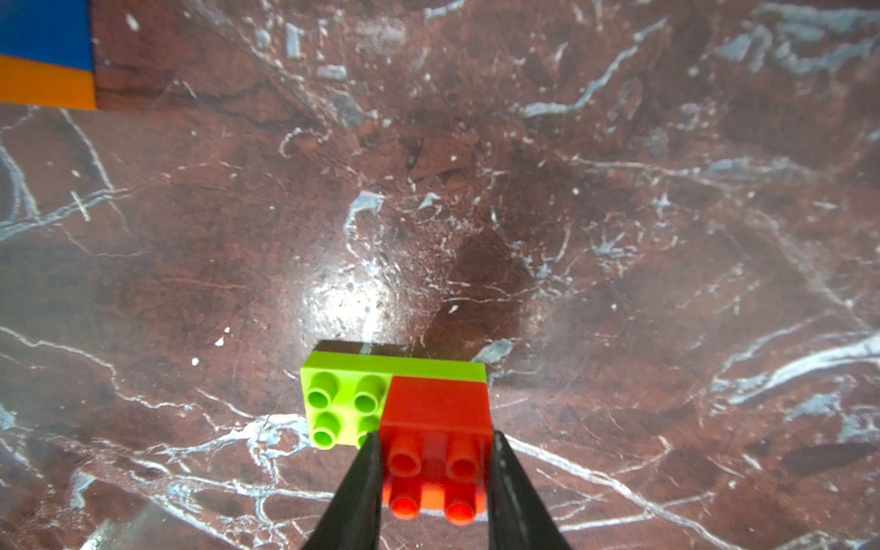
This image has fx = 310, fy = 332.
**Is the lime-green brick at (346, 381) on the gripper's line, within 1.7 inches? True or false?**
True.

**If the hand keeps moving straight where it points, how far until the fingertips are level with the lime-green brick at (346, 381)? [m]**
0.016 meters.

